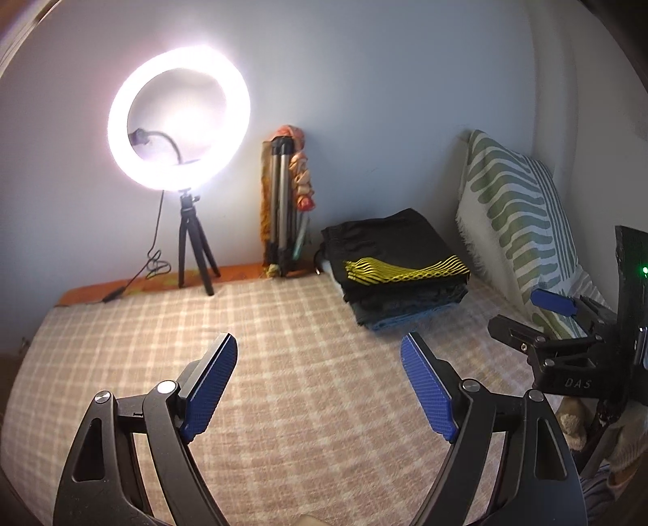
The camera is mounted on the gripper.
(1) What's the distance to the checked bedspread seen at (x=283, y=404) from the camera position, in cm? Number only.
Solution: 28.9
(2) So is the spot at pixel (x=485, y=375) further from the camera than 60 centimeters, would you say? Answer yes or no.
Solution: no
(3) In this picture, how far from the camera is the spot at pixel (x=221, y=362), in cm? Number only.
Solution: 9.1
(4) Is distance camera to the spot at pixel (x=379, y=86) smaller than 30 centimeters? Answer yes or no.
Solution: no
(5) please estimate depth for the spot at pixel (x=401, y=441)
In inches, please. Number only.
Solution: 9.5
